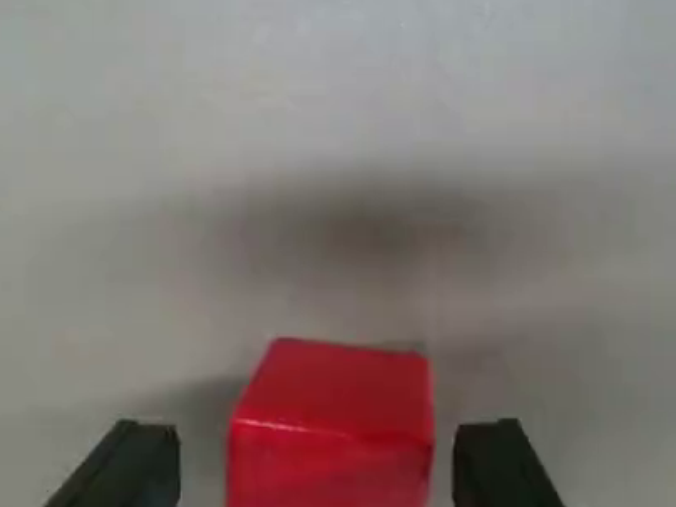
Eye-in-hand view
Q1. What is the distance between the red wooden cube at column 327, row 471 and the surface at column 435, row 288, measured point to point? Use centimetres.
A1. ~7cm

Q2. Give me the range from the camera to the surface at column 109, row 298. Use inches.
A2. ~8in

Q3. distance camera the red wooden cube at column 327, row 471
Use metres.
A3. ~0.15m

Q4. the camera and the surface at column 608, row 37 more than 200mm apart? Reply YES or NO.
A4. NO

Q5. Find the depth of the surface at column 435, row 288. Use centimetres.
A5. ~19cm

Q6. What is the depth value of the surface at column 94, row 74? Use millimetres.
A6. ~186mm

